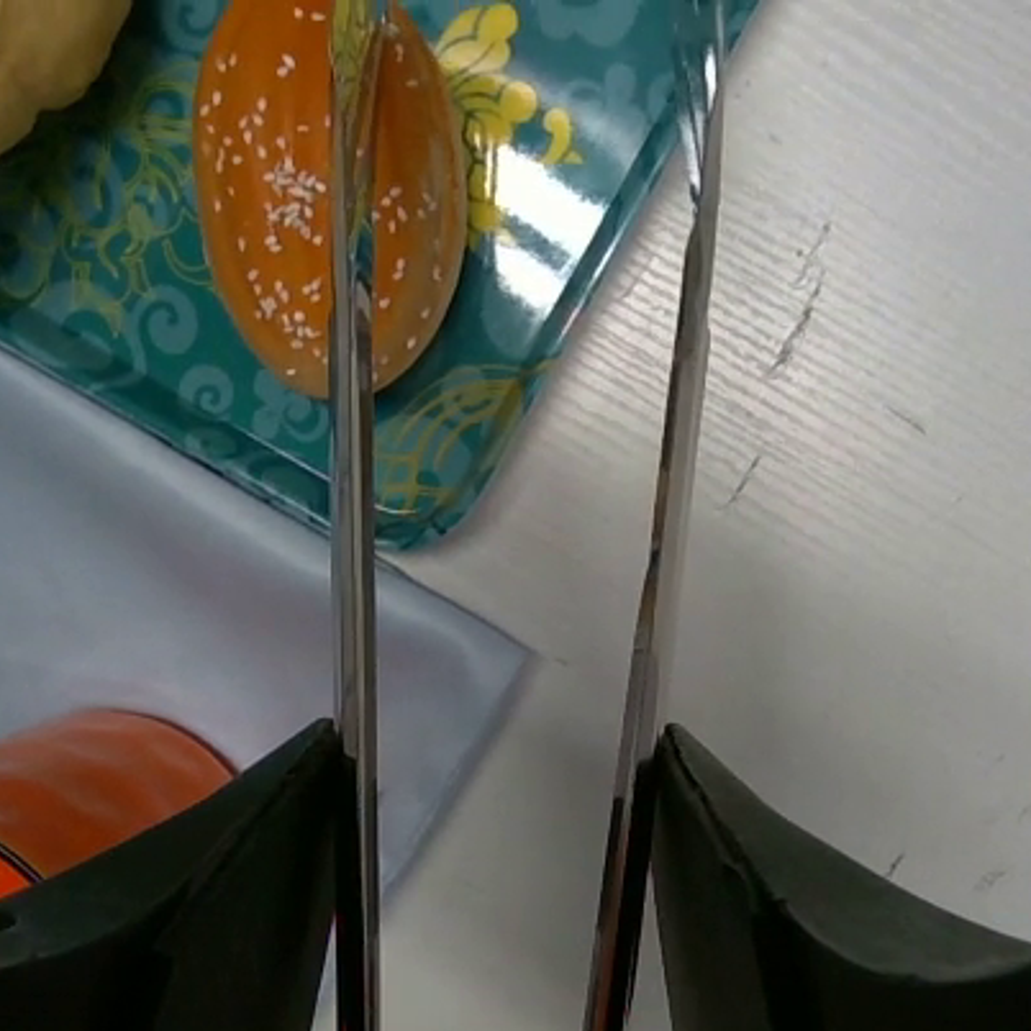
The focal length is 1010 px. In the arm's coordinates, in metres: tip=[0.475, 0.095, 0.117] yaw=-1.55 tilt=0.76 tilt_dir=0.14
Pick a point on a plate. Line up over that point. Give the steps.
Plate: pixel (60, 250)
Going straight down, the gripper lands at: (561, 644)
Error right in the picture ≈ -0.121 m
Error up in the picture ≈ 0.095 m
Picture right, in the arm's axes = (cos(yaw), sin(yaw)) = (cos(-1.55), sin(-1.55)) = (0.021, -1.000)
Picture up, in the arm's axes = (-sin(yaw), cos(yaw)) = (1.000, 0.021)
Move = error right × picture right + error up × picture up = -0.121 × (0.021, -1.000) + 0.095 × (1.000, 0.021) = (0.092, 0.123) m
Goal = tip + move = (0.475, 0.095) + (0.092, 0.123) = (0.567, 0.218) m
Distance to move = √(0.092² + 0.123²) = 0.154 m
Lined up before the move (within 0.02 m)? 0.154 ≥ 0.02, so no
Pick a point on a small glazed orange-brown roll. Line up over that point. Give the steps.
Small glazed orange-brown roll: pixel (265, 75)
Going straight down, the gripper lands at: (561, 644)
Error right in the picture ≈ -0.052 m
Error up in the picture ≈ 0.114 m
Picture right, in the arm's axes = (cos(yaw), sin(yaw)) = (cos(-1.55), sin(-1.55)) = (0.021, -1.000)
Picture up, in the arm's axes = (-sin(yaw), cos(yaw)) = (1.000, 0.021)
Move = error right × picture right + error up × picture up = -0.052 × (0.021, -1.000) + 0.114 × (1.000, 0.021) = (0.113, 0.054) m
Goal = tip + move = (0.475, 0.095) + (0.113, 0.054) = (0.588, 0.149) m
Distance to move = √(0.113² + 0.054²) = 0.125 m
Lined up before the move (within 0.02 m)? 0.125 ≥ 0.02, so no
